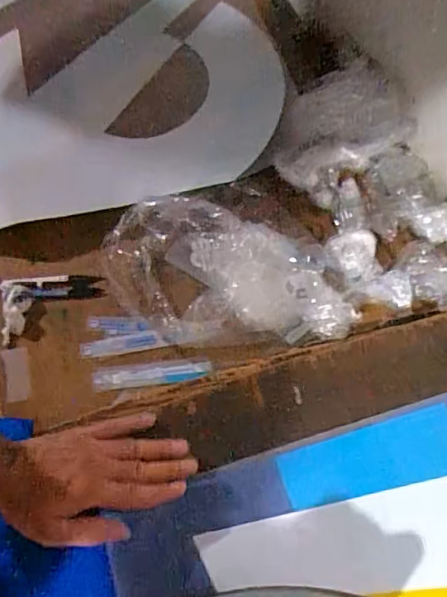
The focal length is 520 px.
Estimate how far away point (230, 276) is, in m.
0.563
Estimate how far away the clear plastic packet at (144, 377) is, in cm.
57.6
